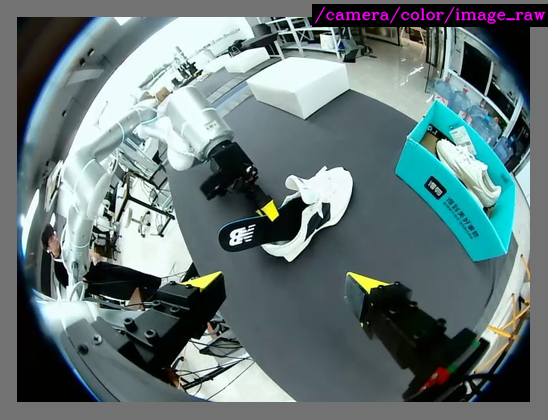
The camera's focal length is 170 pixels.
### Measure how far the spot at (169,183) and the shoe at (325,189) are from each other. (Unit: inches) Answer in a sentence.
The spot at (169,183) and the shoe at (325,189) sit about 33.2 inches from each other.

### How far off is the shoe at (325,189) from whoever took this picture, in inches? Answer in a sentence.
Along the camera's viewing axis, the shoe at (325,189) is 14.9 inches out.

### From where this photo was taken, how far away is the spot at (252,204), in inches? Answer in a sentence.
The camera is separated from the spot at (252,204) by 20.8 inches.

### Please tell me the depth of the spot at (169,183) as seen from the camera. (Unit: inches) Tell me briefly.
The spot at (169,183) sits 30.3 inches from the camera.

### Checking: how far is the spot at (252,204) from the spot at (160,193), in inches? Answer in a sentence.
The distance separating the spot at (252,204) and the spot at (160,193) is roughly 70.4 inches.

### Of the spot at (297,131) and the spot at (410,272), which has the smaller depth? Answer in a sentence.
Weighing the spot at (297,131) against the spot at (410,272) for camera distance, the nearer is the spot at (410,272).

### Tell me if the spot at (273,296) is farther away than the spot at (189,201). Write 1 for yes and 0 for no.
0

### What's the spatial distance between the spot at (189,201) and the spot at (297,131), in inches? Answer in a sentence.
The segment joining the spot at (189,201) and the spot at (297,131) has a length of 21.0 inches.

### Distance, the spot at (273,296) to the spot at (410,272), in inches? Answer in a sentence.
The Euclidean distance from the spot at (273,296) to the spot at (410,272) measures 14.5 inches.

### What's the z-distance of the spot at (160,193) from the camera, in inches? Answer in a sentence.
The camera is separated from the spot at (160,193) by 63.8 inches.

